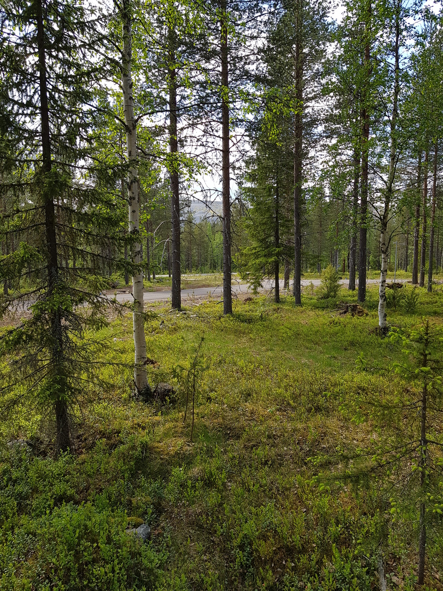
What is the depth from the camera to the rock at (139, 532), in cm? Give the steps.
Edge pixels: (125, 532), (150, 532)
True size across the line of sight ~ 30.1 cm
Apparent size = 150 - 125 = 25 px
Focal length ~ 270 px
Distance = focal length * true size / apparent size = 270 * 30.1 / 25 = 325.1 cm
